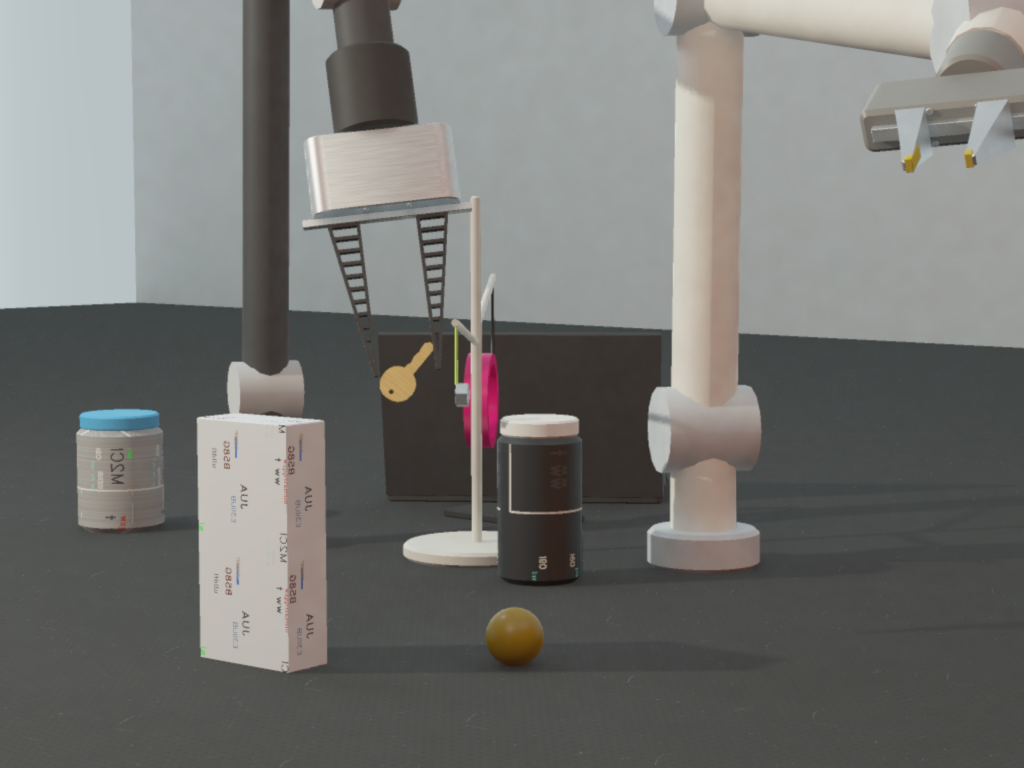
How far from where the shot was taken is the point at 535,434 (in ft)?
6.341

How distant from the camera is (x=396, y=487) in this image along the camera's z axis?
2485 millimetres

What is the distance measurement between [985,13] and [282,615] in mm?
680

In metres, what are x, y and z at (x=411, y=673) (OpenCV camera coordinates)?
(-0.073, 0.209, 1.594)

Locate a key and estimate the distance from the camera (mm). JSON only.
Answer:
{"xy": [403, 377], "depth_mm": 1692}

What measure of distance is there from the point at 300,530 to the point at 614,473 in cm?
89.9

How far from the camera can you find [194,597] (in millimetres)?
1899

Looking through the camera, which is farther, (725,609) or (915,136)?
(725,609)

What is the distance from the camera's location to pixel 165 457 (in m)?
2.918

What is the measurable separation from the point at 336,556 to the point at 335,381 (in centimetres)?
200.6

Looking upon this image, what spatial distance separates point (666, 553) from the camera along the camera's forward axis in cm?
202.0

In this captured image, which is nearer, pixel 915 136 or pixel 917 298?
pixel 915 136

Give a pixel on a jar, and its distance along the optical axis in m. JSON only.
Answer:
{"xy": [120, 471], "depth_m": 2.250}

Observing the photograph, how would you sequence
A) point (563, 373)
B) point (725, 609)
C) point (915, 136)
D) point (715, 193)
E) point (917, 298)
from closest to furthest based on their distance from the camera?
point (915, 136), point (725, 609), point (715, 193), point (563, 373), point (917, 298)

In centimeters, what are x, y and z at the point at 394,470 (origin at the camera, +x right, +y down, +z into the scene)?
(-13.2, 9.7, 247.8)

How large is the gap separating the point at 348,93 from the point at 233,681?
0.465m

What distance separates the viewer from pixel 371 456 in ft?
9.586

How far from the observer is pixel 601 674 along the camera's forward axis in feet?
5.212

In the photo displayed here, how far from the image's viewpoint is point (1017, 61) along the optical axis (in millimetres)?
1597
